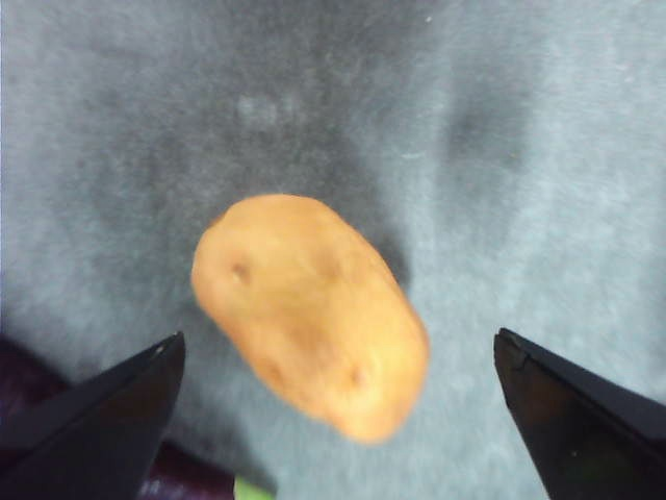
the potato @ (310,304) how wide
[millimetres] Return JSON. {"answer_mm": 57}
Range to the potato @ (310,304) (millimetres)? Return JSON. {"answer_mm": 147}
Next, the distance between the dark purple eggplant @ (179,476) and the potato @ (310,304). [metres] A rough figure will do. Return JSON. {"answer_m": 0.09}
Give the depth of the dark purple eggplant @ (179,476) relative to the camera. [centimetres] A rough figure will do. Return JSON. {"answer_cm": 17}
